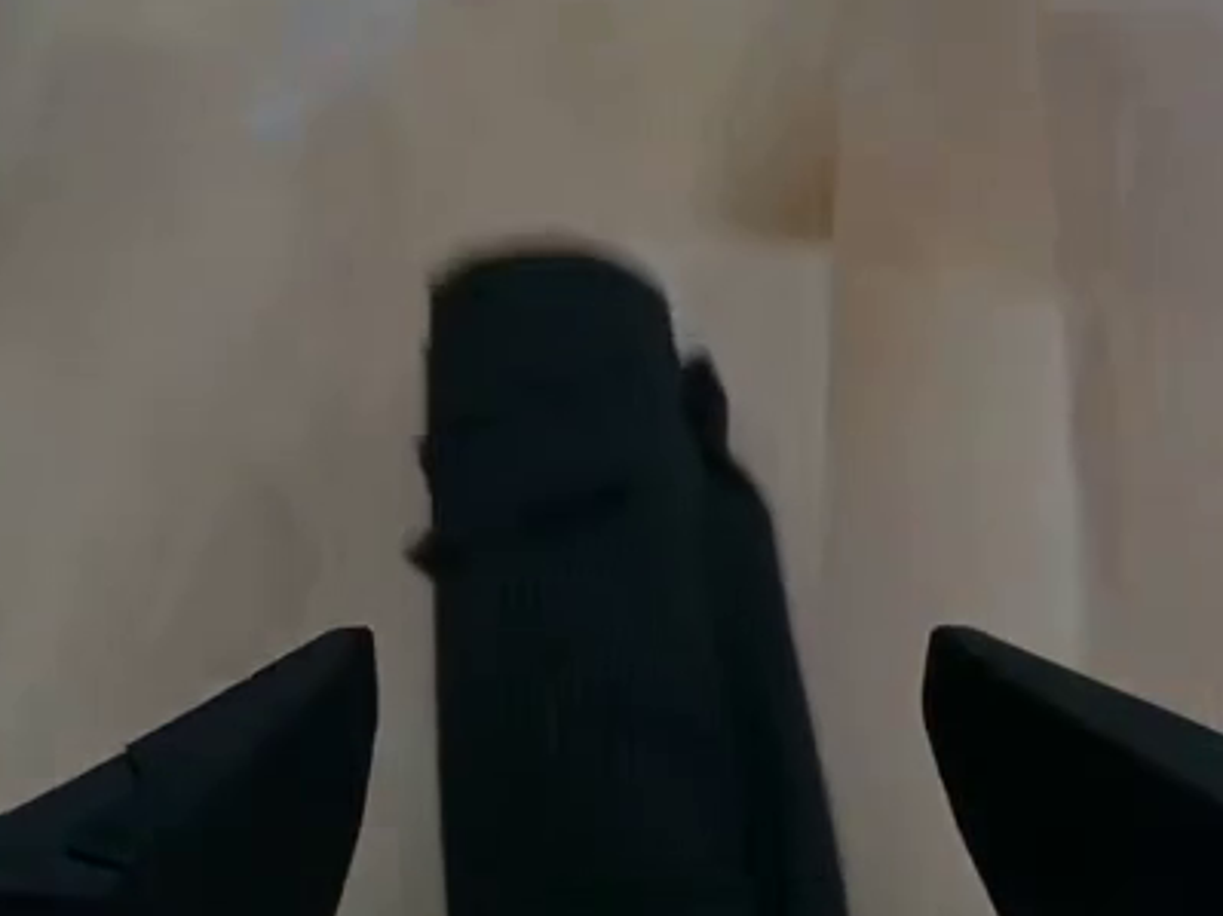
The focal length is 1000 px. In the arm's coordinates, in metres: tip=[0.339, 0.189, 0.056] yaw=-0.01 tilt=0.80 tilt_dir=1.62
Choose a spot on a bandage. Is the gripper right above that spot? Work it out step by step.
Bandage: at (608, 620)
Going straight down, the gripper lands at: (646, 707)
Error right in the image ≈ -0.004 m
Error up in the image ≈ 0.012 m
Image right, in the arm's axes = (cos(yaw), sin(yaw)) = (cos(-0.01), sin(-0.01)) = (1.000, -0.010)
Image up, in the arm's axes = (-sin(yaw), cos(yaw)) = (0.010, 1.000)
Move = error right * image right + error up * image up = -0.004 * (1.000, -0.010) + 0.012 * (0.010, 1.000) = (-0.004, 0.012) m
New position = tip + move = (0.339, 0.189) + (-0.004, 0.012) = (0.335, 0.201) m
Distance to move = sqrt((-0.004)^2 + 0.012^2) = 0.013 m
Lined up (within 0.02 m)? 0.013 < 0.02, so yes
